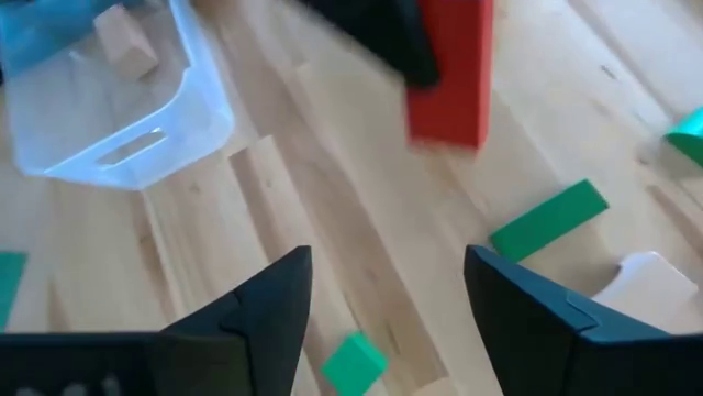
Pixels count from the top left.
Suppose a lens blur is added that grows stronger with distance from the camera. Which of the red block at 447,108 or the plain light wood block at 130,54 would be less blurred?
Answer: The red block.
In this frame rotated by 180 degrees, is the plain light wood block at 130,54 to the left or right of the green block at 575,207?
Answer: Right.
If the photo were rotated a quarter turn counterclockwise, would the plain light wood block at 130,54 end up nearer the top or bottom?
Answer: Bottom.
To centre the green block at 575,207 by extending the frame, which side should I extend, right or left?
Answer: Right.
